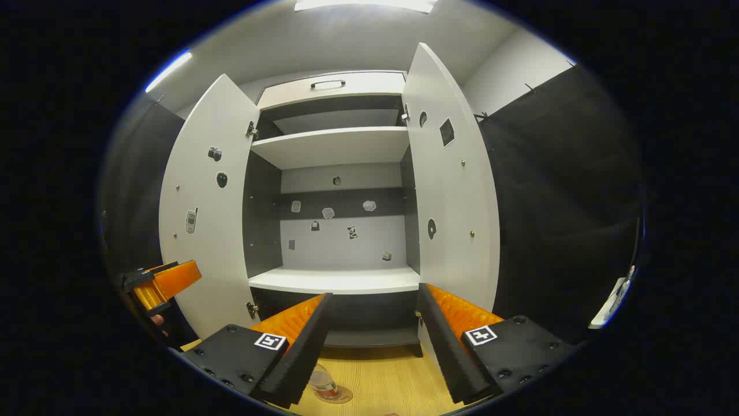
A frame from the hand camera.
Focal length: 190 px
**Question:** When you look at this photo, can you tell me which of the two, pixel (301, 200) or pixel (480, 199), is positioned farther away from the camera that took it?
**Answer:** pixel (301, 200)

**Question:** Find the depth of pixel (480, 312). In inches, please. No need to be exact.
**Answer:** approximately 3 inches

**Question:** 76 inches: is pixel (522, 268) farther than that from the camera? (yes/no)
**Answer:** no

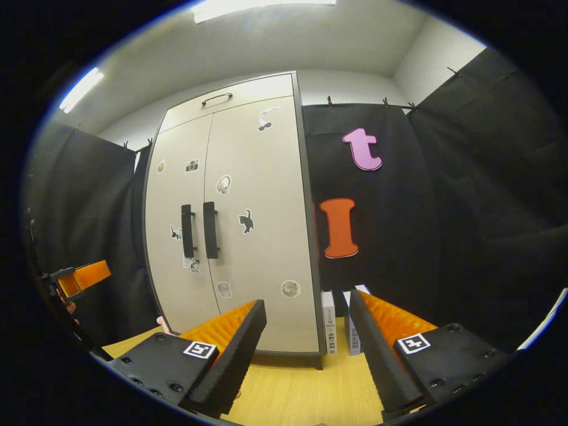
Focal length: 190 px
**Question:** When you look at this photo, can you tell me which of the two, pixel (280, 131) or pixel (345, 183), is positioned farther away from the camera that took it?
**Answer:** pixel (345, 183)

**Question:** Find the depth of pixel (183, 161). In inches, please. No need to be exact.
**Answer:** approximately 19 inches

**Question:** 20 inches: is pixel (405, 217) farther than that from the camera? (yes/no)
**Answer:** yes

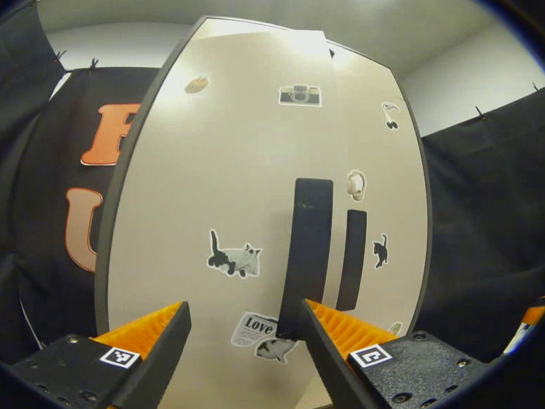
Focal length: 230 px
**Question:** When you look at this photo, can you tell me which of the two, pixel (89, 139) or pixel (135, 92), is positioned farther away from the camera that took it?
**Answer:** pixel (135, 92)

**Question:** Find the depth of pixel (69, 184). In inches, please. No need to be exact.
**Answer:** approximately 21 inches

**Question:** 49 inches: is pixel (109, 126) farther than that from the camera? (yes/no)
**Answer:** no

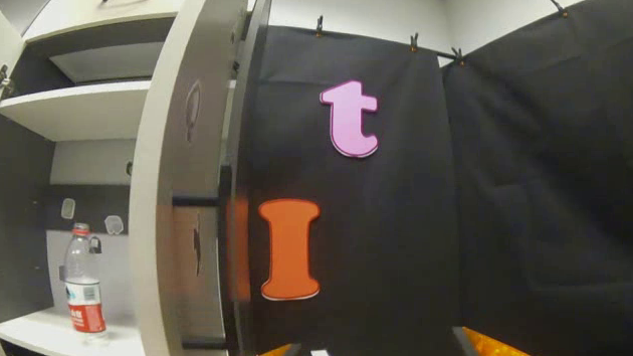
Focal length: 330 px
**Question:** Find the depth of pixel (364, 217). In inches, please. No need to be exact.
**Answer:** approximately 37 inches

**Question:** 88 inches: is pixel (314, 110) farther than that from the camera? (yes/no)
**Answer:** no

